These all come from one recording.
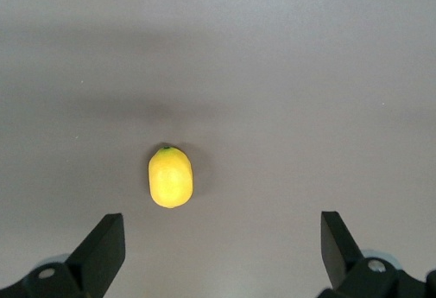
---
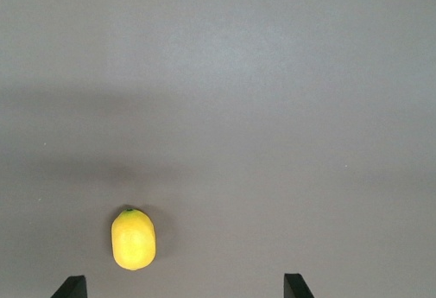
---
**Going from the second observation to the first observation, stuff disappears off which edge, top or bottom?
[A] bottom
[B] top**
[B]

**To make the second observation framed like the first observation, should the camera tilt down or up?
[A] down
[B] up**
[A]

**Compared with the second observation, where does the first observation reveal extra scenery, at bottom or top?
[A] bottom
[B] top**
[A]

